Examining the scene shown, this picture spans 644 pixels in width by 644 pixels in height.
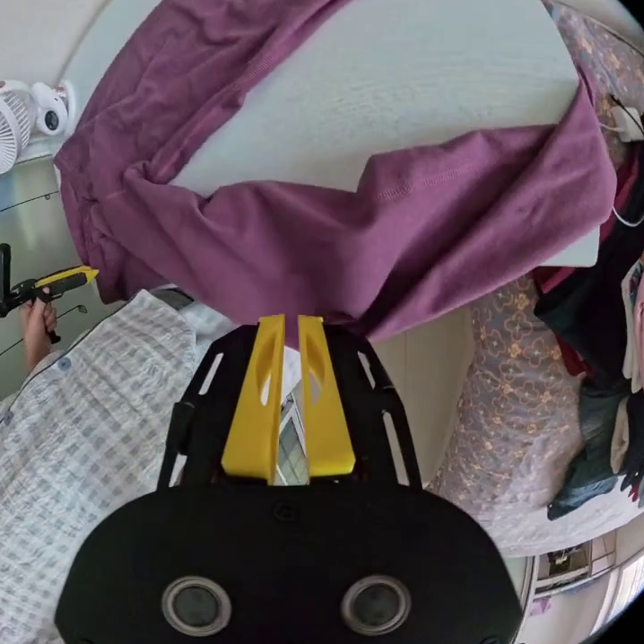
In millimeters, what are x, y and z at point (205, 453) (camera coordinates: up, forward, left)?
(-37, 59, 31)

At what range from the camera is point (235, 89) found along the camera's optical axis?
0.497ft

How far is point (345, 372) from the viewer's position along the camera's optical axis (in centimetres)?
8.8

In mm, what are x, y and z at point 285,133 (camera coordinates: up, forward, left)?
(160, 175, 26)

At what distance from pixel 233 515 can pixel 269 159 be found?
0.786 feet

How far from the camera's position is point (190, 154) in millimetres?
202

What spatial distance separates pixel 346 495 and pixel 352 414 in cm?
2.8

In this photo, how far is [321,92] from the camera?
0.489ft

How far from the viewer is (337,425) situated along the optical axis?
70mm

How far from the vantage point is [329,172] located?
18.3 cm

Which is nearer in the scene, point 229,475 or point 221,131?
point 229,475

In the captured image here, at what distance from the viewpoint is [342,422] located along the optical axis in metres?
0.071

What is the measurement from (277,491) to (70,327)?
75.5 cm

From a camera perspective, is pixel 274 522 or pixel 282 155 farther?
pixel 282 155

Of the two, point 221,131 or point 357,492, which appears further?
point 221,131

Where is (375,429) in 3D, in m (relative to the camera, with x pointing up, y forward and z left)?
(-0.032, 0.071, -0.016)

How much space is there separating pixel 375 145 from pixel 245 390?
0.191 m

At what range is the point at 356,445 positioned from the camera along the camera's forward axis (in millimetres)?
66

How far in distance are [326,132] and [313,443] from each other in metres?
0.211

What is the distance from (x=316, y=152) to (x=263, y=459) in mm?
212

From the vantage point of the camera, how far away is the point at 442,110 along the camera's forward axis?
0.134 meters
